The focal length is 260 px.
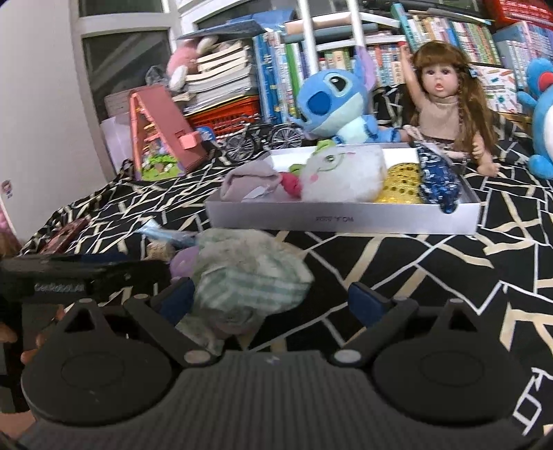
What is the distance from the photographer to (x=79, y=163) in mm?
536

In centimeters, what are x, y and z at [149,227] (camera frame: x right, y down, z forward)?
(-15.0, 0.8, 28.6)

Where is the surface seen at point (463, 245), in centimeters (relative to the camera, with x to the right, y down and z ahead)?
(17.7, 2.2, 19.2)

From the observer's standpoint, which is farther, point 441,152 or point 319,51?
point 319,51

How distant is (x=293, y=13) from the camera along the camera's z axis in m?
0.610

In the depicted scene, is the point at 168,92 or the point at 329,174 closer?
the point at 329,174

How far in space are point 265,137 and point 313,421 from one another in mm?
592

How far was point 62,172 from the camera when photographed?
19.53 inches

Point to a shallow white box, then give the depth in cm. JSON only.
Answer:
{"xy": [341, 218], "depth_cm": 24.4}

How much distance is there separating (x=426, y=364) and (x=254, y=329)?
0.447 ft

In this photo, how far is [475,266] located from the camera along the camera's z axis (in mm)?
166

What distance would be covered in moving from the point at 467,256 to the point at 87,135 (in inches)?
32.23

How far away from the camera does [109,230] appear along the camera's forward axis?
38.7 cm

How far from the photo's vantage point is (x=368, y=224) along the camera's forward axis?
0.237 meters

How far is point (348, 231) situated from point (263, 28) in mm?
530

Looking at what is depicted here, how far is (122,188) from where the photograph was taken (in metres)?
0.573

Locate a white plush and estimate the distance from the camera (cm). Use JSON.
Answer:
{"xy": [346, 173], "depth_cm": 24.5}

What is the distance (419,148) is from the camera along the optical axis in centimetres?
24.4

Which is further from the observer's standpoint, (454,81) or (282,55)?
(282,55)

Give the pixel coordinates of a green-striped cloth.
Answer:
(249,273)
